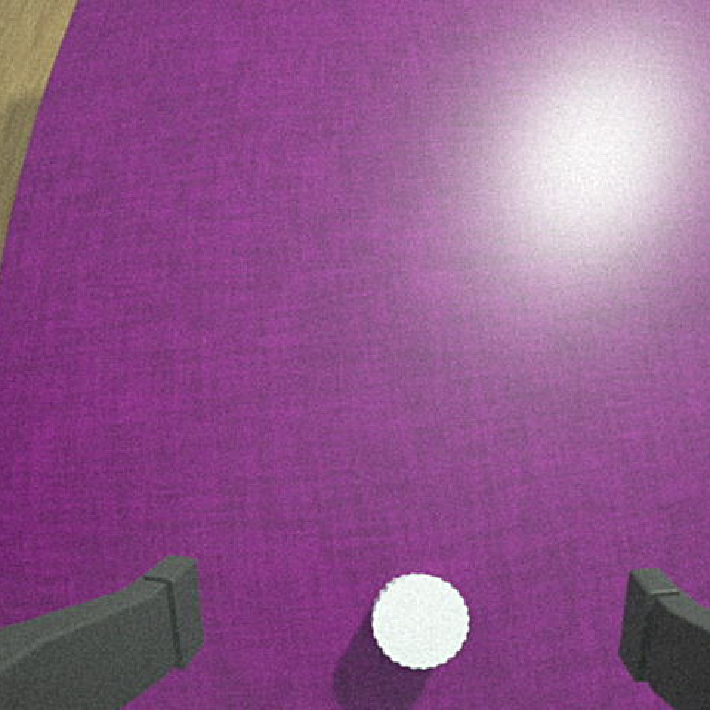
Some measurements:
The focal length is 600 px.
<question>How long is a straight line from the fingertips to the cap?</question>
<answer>0.101 meters away.</answer>
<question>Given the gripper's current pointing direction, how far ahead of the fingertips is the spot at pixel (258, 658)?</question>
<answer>Roughly 0.102 meters.</answer>
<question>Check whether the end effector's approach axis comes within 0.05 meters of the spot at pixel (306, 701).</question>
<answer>no</answer>
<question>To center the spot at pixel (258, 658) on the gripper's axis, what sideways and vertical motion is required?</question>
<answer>Slide 0.074 meters left and 0.077 meters down.</answer>
